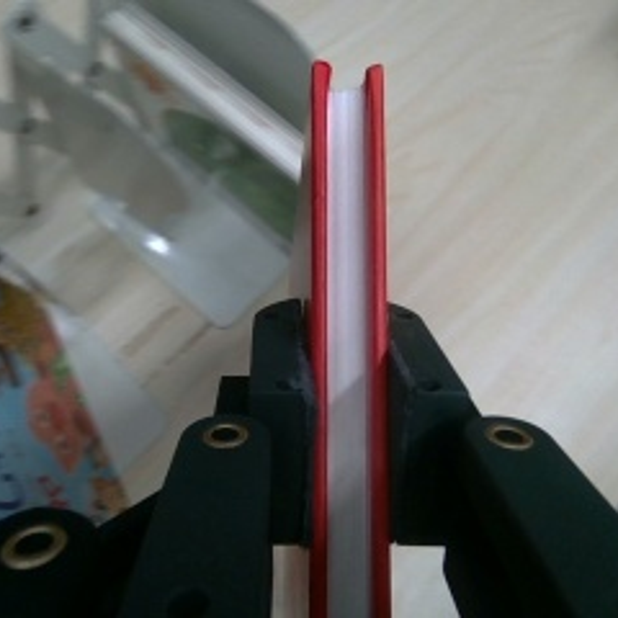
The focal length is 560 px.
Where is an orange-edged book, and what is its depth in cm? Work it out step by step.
Location: (338, 271)
Edge pixels: (311, 340), (388, 339)
Size in pixels = √((388 − 311)² + (340 − 339)²) = 77 px
Real size ≈ 1.3 cm
Depth = focal length × real size / size in pixels = 560 × 1.3 / 77 = 9.5 cm
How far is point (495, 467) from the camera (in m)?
0.065
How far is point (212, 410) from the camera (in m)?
0.350
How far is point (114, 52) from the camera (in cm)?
31.4
